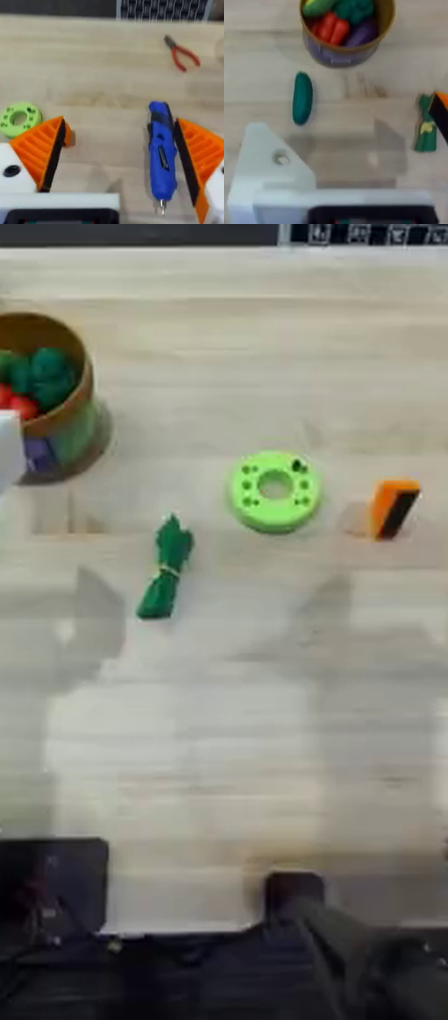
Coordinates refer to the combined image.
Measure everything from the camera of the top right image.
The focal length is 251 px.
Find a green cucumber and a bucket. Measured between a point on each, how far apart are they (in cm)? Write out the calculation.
Green cucumber: at (302, 98), depth ≈ 40.7 cm
Bucket: at (349, 14), depth ≈ 40.3 cm
Difference across the image ≈ 15.5 cm
Depth difference = 40.7 − 40.3 = 0.4 cm
Distance = √(difference across the image² + depth difference²) = √(15.5² + 0.4²) = 15.5 cm
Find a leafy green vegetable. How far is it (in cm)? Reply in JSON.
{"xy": [424, 131], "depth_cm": 40.1}
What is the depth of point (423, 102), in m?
0.424
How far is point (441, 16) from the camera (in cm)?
47.9
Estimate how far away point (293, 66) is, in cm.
45.4
